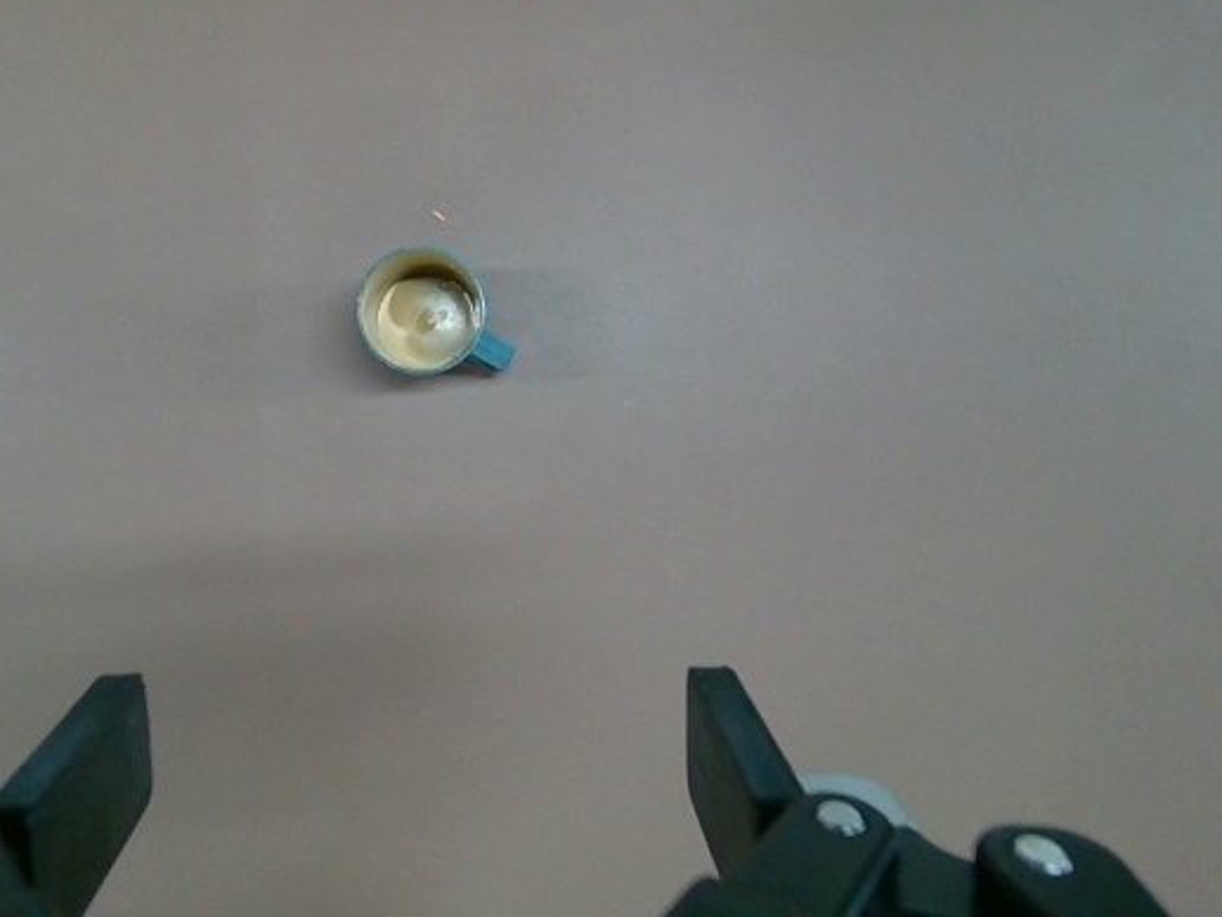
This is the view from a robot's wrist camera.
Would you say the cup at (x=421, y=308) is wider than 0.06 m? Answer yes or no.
yes
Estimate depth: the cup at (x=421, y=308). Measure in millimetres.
about 672 mm
